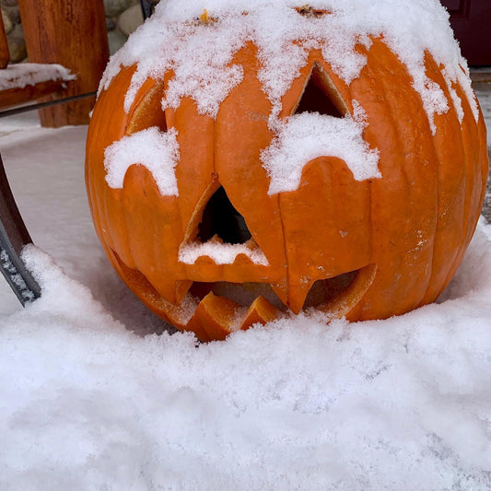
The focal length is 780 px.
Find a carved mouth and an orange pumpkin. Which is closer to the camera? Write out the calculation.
Carved mouth: at (246, 300), depth ≈ 73.5 cm
Orange pumpkin: at (304, 222), depth ≈ 62.8 cm
Depths: 62.8 < 73.5
Answer: orange pumpkin
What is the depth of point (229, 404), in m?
0.60
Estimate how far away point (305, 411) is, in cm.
59.2
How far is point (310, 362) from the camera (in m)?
0.62
